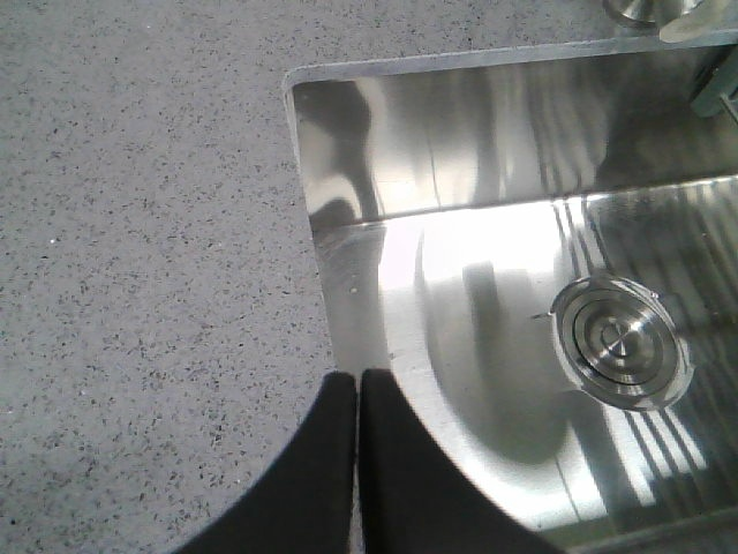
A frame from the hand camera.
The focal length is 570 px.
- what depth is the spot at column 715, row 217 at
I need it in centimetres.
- 61.2 centimetres
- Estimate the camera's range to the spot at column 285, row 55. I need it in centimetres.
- 40.7 centimetres
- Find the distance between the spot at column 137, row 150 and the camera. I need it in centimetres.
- 35.6 centimetres
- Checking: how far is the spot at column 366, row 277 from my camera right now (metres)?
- 0.544 metres
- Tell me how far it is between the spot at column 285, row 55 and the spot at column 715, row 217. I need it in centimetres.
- 49.1 centimetres
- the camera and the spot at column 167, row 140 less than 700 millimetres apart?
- yes
